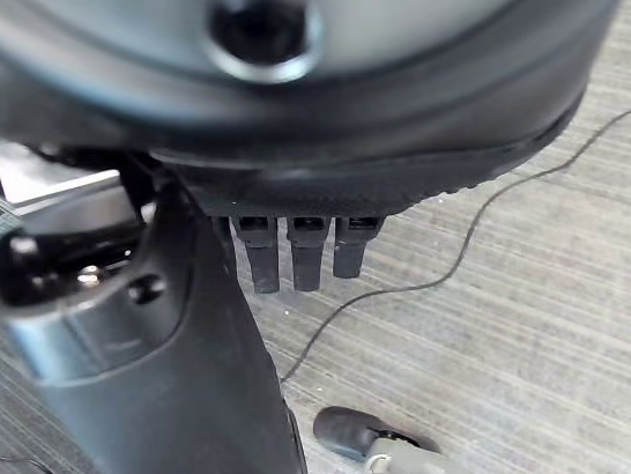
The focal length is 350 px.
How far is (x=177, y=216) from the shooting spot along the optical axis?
6.0cm

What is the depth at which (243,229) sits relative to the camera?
0.118 metres

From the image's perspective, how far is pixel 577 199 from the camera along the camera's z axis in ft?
1.950

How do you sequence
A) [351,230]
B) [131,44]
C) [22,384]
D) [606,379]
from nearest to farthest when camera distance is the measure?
[131,44], [351,230], [606,379], [22,384]

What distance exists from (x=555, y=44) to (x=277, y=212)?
0.204 ft

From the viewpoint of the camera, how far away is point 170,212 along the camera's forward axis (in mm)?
60

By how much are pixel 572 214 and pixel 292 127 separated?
2.222 feet

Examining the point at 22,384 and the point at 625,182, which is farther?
the point at 22,384

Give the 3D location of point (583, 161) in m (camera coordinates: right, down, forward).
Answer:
(0.445, -0.125, 0.611)

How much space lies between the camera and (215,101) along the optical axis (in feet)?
0.172

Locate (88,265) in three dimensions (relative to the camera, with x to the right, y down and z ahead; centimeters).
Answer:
(-3.7, 0.5, 5.4)

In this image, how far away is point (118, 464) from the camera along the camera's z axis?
59mm

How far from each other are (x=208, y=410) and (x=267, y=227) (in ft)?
0.209

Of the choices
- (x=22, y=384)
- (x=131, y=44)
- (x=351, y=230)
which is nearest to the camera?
(x=131, y=44)

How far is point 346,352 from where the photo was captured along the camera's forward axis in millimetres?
610

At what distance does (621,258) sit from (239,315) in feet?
2.243

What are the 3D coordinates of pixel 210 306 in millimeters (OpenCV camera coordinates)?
(-20, 13, 64)

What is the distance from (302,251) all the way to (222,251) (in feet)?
0.272

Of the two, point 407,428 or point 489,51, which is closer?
point 489,51

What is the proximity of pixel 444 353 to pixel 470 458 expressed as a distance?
0.155 meters

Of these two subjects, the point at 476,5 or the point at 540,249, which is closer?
the point at 476,5

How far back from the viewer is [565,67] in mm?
65

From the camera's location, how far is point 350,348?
0.609 meters
